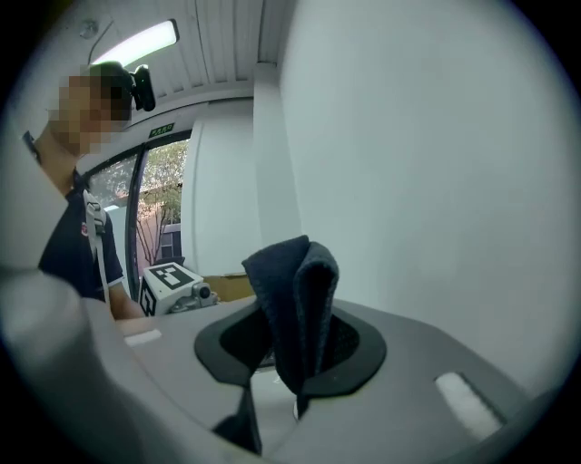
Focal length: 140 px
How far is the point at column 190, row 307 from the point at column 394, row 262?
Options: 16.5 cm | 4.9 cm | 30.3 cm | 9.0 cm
30.3 cm
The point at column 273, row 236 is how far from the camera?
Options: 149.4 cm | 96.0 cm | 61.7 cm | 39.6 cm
61.7 cm
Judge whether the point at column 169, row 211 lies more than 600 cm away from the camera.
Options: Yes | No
No
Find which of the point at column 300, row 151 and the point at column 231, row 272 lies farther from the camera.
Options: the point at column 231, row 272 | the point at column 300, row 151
the point at column 231, row 272
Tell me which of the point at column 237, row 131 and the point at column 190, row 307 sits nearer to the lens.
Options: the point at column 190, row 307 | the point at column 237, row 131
the point at column 190, row 307
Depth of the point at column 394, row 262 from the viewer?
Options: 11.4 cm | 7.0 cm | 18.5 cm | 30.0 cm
18.5 cm
